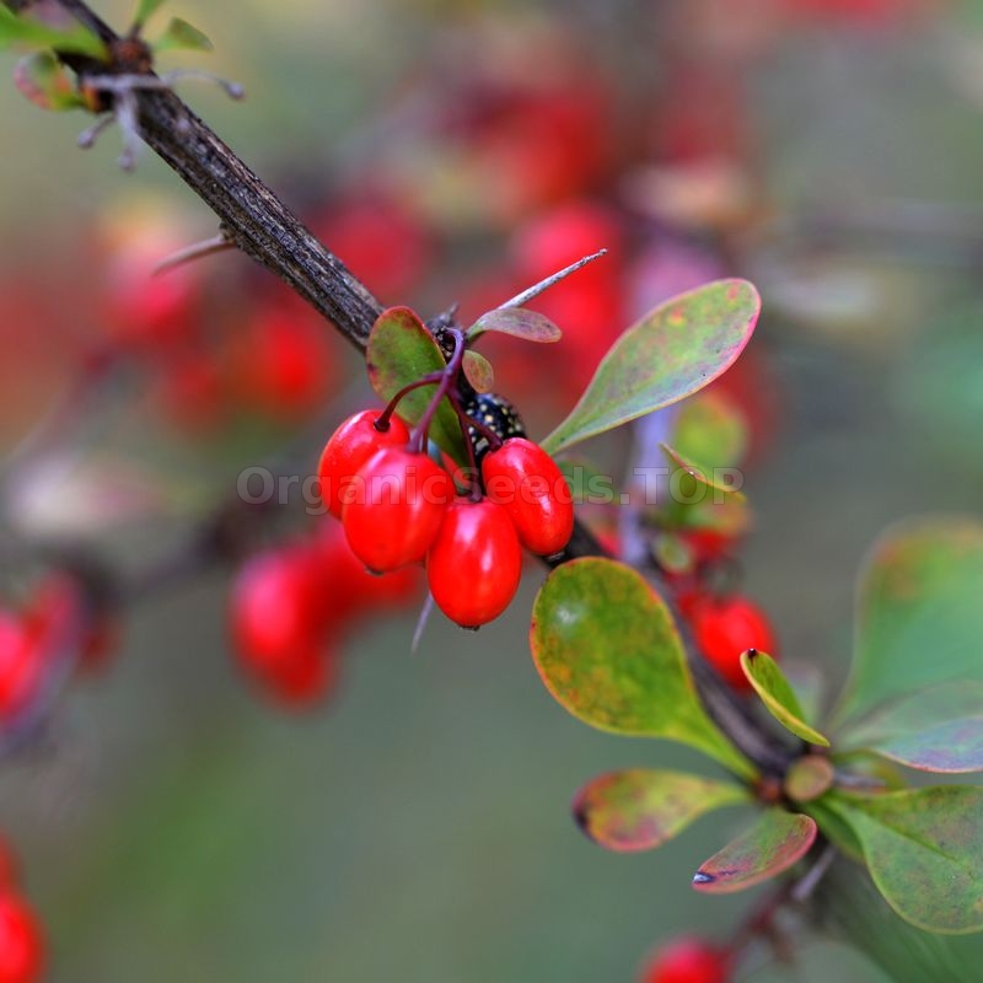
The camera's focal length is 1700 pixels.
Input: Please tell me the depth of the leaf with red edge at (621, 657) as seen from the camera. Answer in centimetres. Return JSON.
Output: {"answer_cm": 13.1}
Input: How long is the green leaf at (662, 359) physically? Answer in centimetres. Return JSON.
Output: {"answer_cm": 2.0}
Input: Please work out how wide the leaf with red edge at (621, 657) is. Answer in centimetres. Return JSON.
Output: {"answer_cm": 1.1}
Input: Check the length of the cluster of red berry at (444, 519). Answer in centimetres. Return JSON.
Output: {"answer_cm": 1.7}
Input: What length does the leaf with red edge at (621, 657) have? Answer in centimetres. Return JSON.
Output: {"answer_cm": 2.1}
